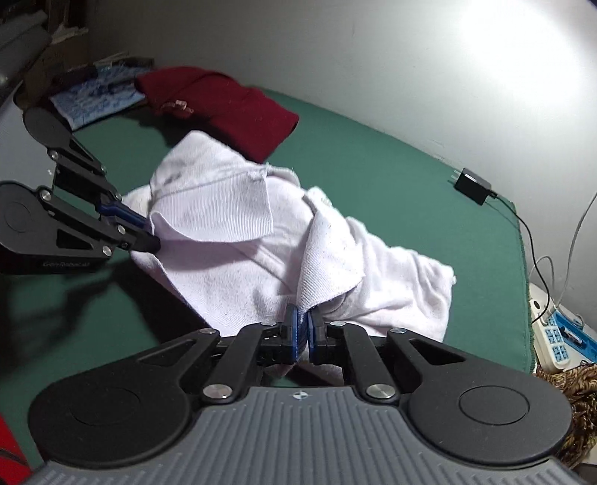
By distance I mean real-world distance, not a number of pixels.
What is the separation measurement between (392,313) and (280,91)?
697 millimetres

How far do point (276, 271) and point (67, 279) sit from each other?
208 mm

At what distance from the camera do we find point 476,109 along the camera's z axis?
450 millimetres

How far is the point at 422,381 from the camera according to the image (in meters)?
0.054

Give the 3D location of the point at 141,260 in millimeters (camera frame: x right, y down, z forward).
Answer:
(-124, 20, 187)

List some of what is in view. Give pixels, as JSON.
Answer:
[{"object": "white shirt", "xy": [261, 239]}]

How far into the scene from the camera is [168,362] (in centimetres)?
6.9

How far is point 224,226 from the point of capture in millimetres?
176

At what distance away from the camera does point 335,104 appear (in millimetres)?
626

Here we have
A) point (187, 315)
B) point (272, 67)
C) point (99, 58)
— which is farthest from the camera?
point (99, 58)

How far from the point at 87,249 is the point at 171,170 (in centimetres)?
11.9

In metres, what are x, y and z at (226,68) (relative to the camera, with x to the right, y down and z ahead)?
(-0.232, -0.529, 0.723)

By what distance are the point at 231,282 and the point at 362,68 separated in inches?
23.43

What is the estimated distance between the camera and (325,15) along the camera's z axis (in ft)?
1.647

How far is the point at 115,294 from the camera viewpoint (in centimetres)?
19.2

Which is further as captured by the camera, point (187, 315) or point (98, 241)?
point (187, 315)

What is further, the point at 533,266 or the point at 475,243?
the point at 533,266

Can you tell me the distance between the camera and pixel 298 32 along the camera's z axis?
1.833 feet
